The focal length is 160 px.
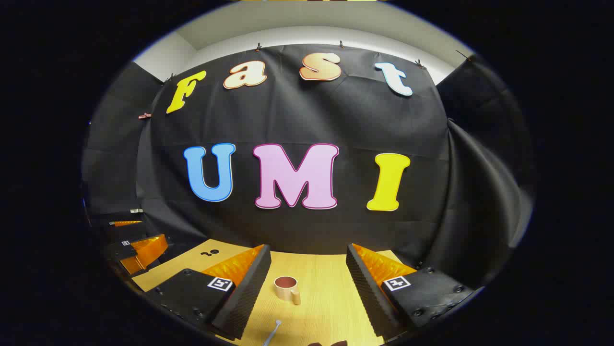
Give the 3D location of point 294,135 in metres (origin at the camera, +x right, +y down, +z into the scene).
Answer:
(-0.053, -0.193, 0.612)

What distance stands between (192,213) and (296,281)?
2.352ft

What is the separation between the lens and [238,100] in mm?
594

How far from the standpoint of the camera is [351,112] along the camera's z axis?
0.59 m

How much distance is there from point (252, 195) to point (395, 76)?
1.01 metres

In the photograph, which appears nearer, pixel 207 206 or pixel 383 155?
pixel 383 155

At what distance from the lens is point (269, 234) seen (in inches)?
27.43

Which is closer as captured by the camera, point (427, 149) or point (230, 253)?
point (427, 149)

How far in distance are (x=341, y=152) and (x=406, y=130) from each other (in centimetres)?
34.9

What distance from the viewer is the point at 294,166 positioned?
2.050 feet

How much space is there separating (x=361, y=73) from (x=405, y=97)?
0.26 meters

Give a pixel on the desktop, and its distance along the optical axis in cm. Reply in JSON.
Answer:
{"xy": [331, 288], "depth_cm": 43.0}

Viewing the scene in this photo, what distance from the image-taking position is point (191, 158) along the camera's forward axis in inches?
23.81

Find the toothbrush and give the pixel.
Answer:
(267,340)

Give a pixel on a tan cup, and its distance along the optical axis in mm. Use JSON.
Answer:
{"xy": [287, 288], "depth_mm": 351}

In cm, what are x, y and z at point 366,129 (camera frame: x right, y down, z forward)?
(25.0, -23.1, 59.6)

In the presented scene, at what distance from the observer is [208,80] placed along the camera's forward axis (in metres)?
0.54

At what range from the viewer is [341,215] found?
650 mm

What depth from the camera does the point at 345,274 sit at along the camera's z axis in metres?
0.52
